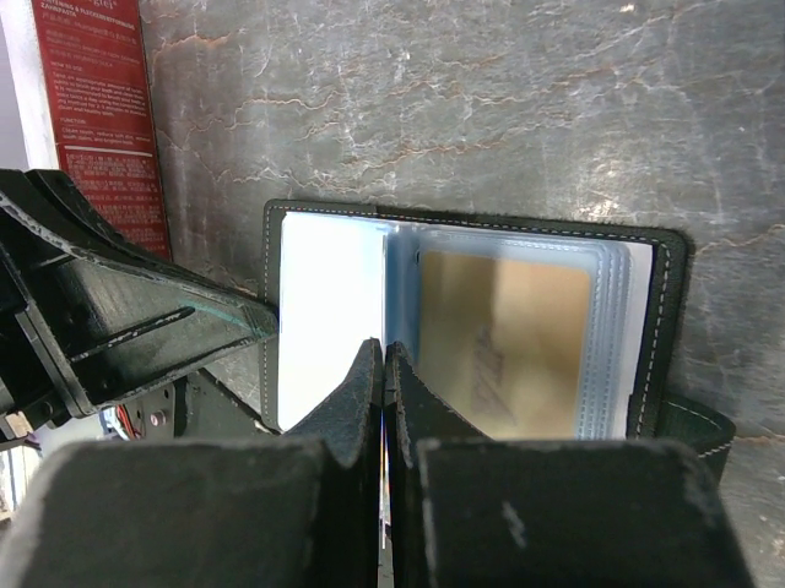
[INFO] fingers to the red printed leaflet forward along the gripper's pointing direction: 163 mm
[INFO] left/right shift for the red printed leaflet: 155 mm to the left
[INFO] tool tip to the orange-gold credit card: 38 mm
